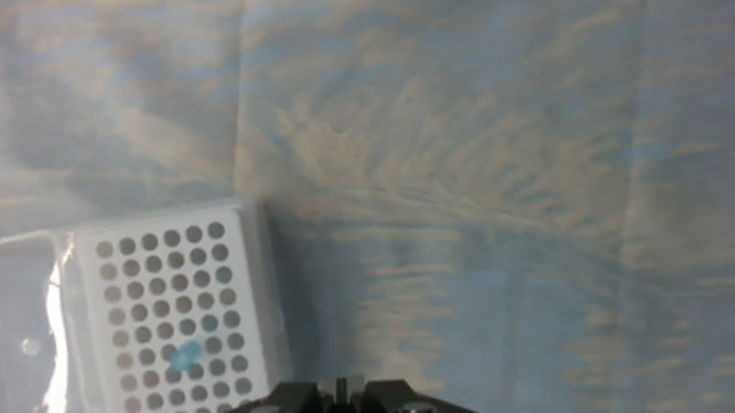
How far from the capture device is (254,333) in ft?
1.211

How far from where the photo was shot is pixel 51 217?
422 mm

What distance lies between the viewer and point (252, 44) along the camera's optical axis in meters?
0.413

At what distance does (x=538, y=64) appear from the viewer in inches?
16.19

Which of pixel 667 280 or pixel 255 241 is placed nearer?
pixel 255 241

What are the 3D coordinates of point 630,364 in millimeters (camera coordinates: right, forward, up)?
(138, 423, -83)

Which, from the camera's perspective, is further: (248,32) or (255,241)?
(248,32)

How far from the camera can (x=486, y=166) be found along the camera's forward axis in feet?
1.367

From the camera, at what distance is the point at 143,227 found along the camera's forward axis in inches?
14.45

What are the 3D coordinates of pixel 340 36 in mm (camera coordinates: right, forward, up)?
(-14, 412, 89)

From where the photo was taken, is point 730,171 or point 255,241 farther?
point 730,171

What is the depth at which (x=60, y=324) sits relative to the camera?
426 millimetres

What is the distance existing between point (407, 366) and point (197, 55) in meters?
0.198

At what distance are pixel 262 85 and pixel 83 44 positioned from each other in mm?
97

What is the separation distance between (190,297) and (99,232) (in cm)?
5.2

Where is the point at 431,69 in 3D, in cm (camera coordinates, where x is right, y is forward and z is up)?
(3.4, 41.3, 7.2)

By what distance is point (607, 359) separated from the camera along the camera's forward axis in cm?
42.4

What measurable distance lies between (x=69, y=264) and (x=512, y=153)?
0.794ft

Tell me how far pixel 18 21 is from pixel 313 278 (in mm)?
206

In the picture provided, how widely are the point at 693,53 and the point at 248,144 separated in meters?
0.235

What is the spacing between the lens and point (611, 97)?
1.351ft
